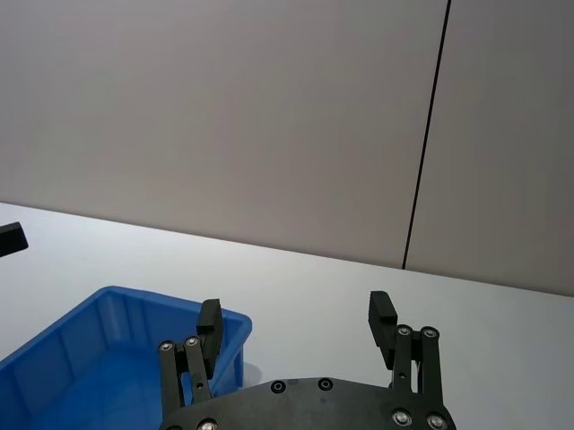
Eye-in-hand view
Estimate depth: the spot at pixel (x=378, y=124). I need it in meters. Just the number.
0.506

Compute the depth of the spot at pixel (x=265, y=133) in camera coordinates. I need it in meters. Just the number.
0.560

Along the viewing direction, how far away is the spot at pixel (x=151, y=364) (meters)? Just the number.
0.376

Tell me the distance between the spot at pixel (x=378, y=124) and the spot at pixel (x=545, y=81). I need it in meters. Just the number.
0.202

